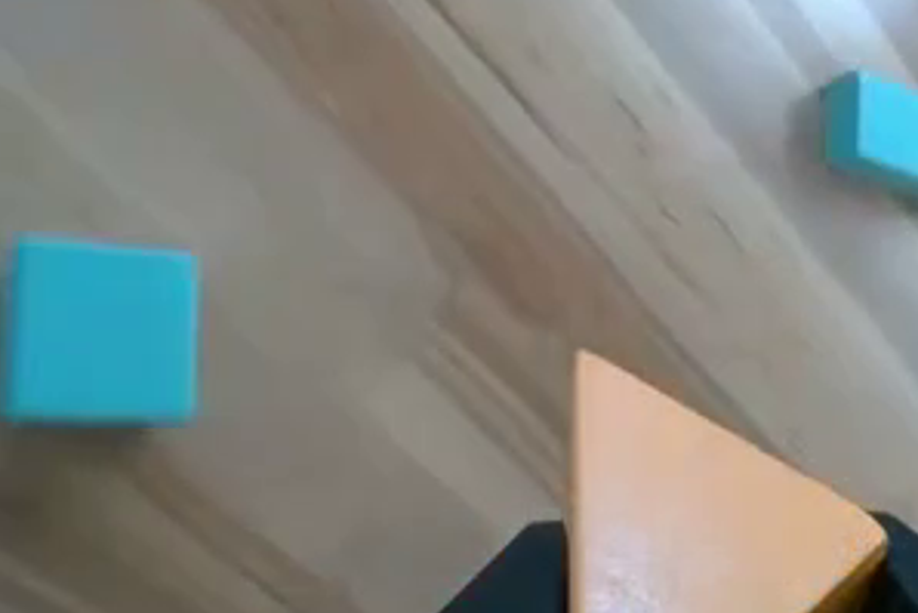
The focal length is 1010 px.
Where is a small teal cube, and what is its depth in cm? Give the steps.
Pixel: (97, 365)
Endpoints: (96, 422), (101, 243)
Apparent size = sqrt((101 - 96)^2 + (422 - 243)^2) = 179 px
Real size ≈ 3.2 cm
Distance from the camera = focal length * real size / apparent size = 1010 * 3.2 / 179 = 18.1 cm
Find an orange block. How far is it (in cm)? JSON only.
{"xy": [725, 559], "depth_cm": 9.1}
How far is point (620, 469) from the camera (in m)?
0.100
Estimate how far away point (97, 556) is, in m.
0.199
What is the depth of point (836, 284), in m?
0.328
